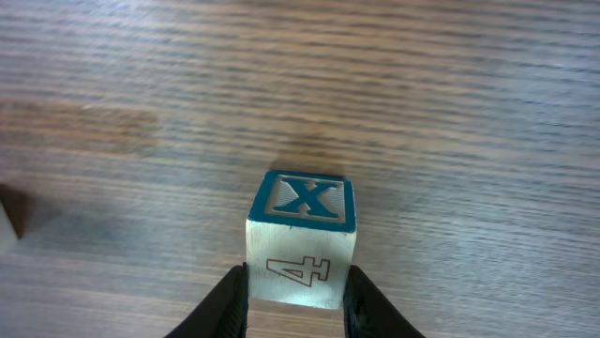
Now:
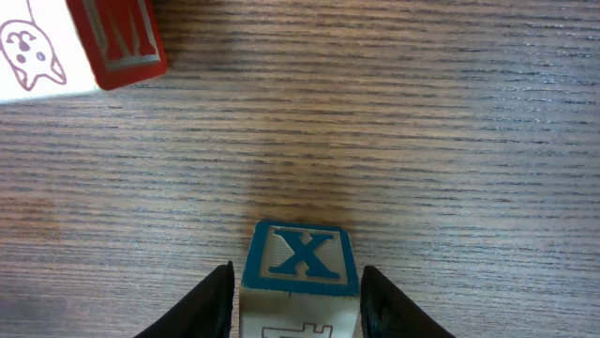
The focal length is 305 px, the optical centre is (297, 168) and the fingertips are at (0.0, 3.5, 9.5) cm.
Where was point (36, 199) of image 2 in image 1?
[138, 112]
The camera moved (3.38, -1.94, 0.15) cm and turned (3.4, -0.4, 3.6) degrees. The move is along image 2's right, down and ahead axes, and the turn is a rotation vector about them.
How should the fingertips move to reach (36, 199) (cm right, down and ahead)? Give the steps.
In image 1: (138, 112)
Lens distortion: small
Without the rotation = (138, 112) rotated by (-3.4, 0.4, -3.6) degrees = (139, 141)
Shift in x = 139 - 36 = 103 px
Pixels from centre = 139 - 297 = -158 px
Depth = (focal length × move right - pixels from centre × move ahead) / shift = (305 × 3.38 - (-158) × 0.15) / 103 = (1030.9 - (-23.7)) / 103 = 1054.6 / 103 = 10.2 cm
Right of the camera = (x - centre x) × depth / focal length = (36 - 297) × 10.2 / 305 = -8.7 cm
Down from the camera = (y - centre y) × depth / focal length = (199 - 168) × 10.2 / 305 = 1.0 cm
From the fingertips = (right, down, depth) - fingertips = (-8.7, 1.0, 10.2) - (0.0, 3.5, 9.5) = (-8.7, -2.5, 0.7) cm
Between the fingers? no
